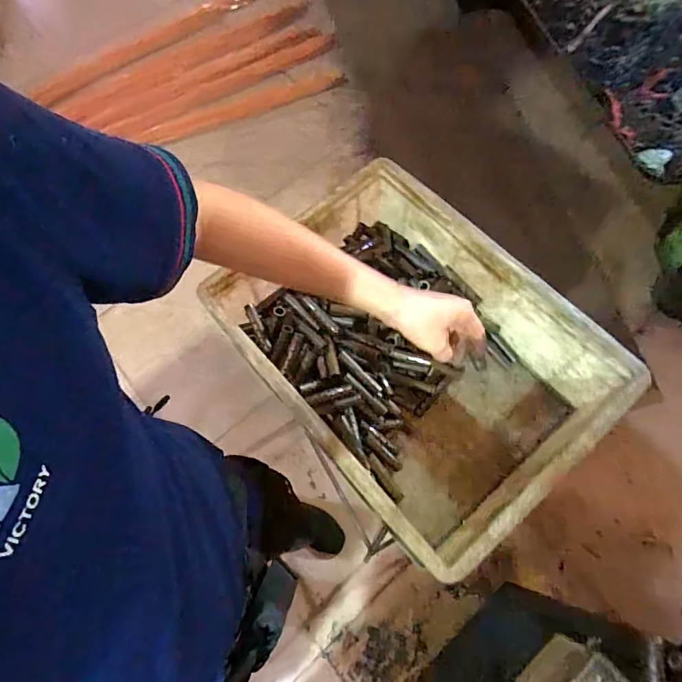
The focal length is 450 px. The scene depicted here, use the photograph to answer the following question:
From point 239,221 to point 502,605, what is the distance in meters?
1.140

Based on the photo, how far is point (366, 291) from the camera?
0.435 meters

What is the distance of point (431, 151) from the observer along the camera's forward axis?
1857 mm

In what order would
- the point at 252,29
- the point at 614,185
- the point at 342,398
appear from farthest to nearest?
1. the point at 252,29
2. the point at 614,185
3. the point at 342,398

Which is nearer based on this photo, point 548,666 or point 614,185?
point 548,666

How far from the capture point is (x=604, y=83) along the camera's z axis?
1376mm

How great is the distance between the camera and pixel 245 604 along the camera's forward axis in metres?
0.409

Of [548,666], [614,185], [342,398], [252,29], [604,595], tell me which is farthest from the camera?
[252,29]

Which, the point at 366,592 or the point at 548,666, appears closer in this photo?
the point at 548,666

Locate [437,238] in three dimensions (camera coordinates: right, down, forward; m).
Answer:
(0.144, -0.152, 0.668)

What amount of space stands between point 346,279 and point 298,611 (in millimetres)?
1046

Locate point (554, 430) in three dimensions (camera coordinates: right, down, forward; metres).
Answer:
(0.312, 0.131, 0.657)

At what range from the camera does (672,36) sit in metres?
1.356

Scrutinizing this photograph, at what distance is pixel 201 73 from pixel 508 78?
1.410m

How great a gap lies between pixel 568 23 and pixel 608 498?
150.8 centimetres

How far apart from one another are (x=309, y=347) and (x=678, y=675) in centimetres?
52.8

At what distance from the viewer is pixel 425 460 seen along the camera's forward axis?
665 millimetres

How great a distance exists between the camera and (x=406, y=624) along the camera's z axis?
112.9 cm

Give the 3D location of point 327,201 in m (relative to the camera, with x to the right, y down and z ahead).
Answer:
(-0.019, -0.198, 0.640)

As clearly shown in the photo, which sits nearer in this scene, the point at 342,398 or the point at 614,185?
the point at 342,398

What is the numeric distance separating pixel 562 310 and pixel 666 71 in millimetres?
1250

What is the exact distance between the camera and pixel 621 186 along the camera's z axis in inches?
56.58

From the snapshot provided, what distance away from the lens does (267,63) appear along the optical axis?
206.7cm
